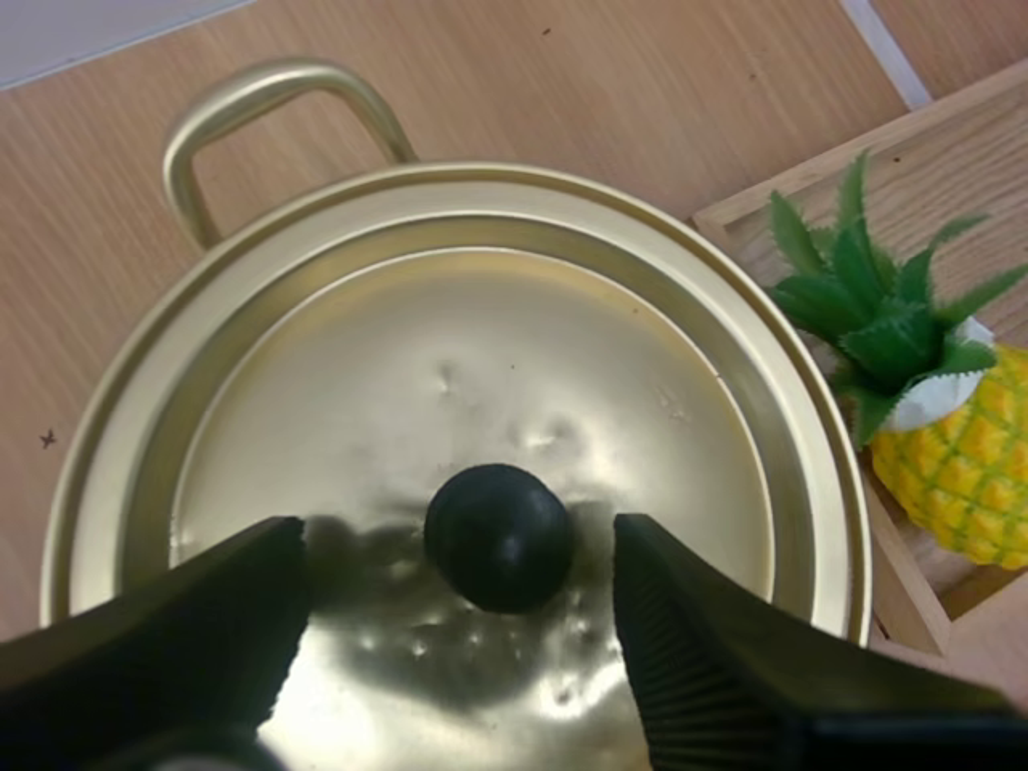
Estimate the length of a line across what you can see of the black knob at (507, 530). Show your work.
True size ~ 2.6 cm
Opposite edges: (452, 587), (548, 490)
Size in the image = sqrt((548 - 452)**2 + (587 - 490)**2) = 136 px
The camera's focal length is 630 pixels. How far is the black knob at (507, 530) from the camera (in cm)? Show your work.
Distance from the camera = focal length * true size / size in the image = 630 * 2.6 / 136 = 12.0 cm
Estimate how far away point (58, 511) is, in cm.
12.1
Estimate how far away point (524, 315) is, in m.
0.146
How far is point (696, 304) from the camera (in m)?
0.150
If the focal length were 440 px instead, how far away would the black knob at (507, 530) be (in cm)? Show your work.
Distance from the camera = focal length * true size / size in the image = 440 * 2.6 / 136 = 8.4 cm
